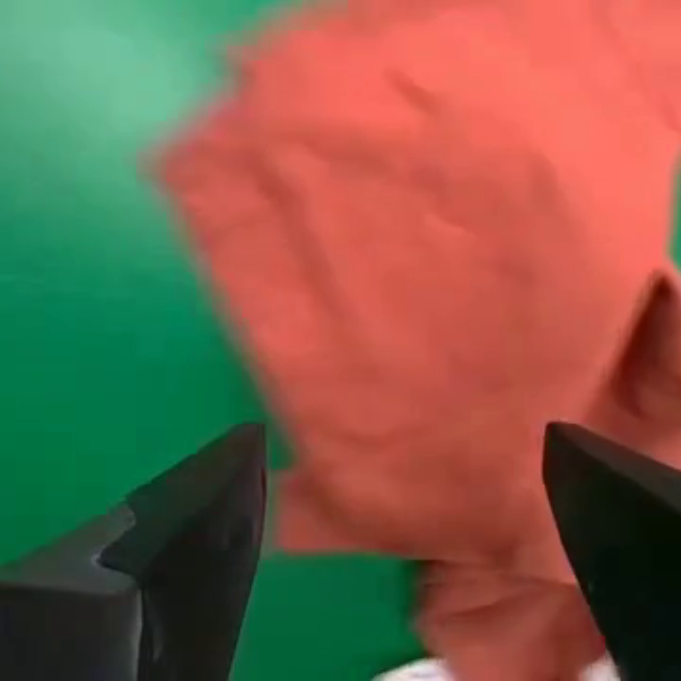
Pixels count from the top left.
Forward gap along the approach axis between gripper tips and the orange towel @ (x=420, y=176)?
0.096 metres from the fingertips.
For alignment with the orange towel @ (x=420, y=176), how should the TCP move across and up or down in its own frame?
It's 0.009 metres to the right and 0.038 metres up.
